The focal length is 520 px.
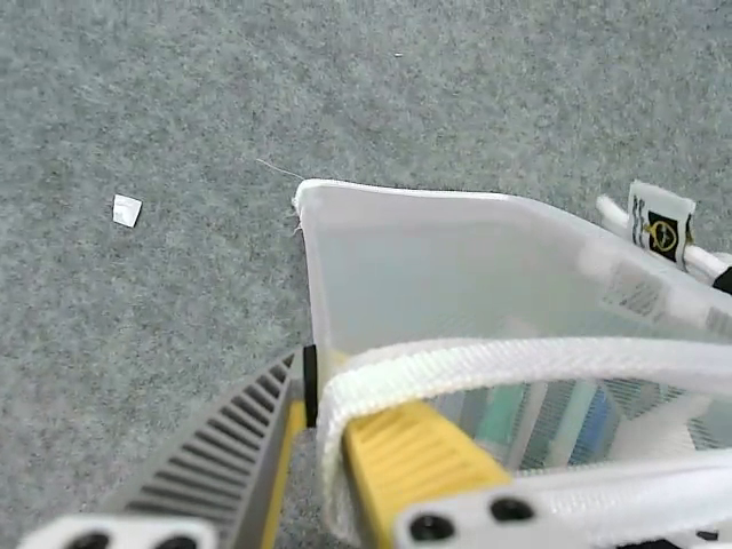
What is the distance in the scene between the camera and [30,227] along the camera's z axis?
0.845ft

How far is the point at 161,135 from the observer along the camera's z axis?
0.893 feet

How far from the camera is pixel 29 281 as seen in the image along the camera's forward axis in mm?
256

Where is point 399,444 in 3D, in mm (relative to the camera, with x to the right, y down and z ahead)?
(8, 32, 95)

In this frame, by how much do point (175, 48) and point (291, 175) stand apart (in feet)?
0.293

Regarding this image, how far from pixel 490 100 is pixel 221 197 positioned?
16.6cm

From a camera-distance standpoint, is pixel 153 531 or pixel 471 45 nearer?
pixel 153 531

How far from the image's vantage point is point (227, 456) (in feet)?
0.292

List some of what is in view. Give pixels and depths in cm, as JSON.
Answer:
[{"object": "small white scrap", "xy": [127, 208], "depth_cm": 26.6}]

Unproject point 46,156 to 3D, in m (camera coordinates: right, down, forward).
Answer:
(-0.153, -0.055, 0.261)

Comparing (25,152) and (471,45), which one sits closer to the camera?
(25,152)

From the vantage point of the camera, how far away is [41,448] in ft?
0.827

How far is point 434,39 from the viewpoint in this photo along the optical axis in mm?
305

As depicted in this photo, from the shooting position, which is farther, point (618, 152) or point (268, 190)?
point (618, 152)

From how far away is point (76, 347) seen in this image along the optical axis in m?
0.258

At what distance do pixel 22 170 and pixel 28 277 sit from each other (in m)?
0.053

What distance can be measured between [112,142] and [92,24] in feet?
0.205

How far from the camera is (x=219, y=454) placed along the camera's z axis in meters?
0.089
